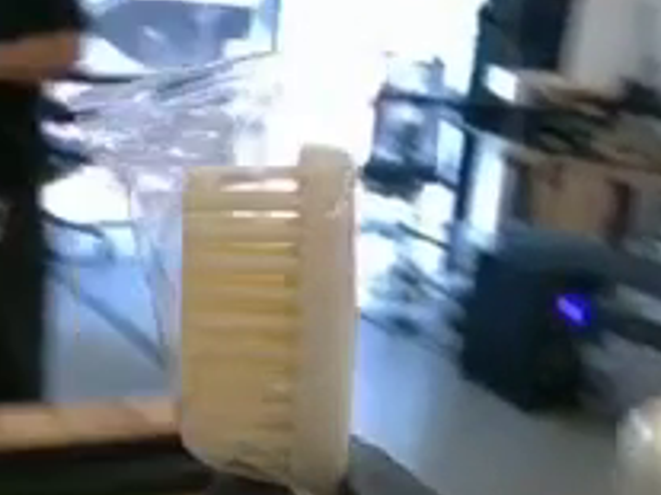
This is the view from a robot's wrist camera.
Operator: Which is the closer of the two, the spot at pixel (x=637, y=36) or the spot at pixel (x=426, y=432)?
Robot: Comparing the spot at pixel (x=637, y=36) and the spot at pixel (x=426, y=432), the smaller distance from the camera belongs to the spot at pixel (x=426, y=432).
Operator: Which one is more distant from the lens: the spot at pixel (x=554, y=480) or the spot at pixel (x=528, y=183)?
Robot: Of the spot at pixel (x=554, y=480) and the spot at pixel (x=528, y=183), the one farther from the camera is the spot at pixel (x=528, y=183).
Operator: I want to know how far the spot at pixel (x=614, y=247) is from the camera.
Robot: The spot at pixel (x=614, y=247) lies at roughly 11.9 feet from the camera.
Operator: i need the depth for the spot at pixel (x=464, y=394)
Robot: The depth at the spot at pixel (x=464, y=394) is 11.2 feet.
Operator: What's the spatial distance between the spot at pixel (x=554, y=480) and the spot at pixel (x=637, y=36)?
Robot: The actual distance between the spot at pixel (x=554, y=480) and the spot at pixel (x=637, y=36) is close to 8.6 feet.
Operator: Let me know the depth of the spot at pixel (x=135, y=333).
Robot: The range from the camera to the spot at pixel (x=135, y=333) is 11.4 feet.
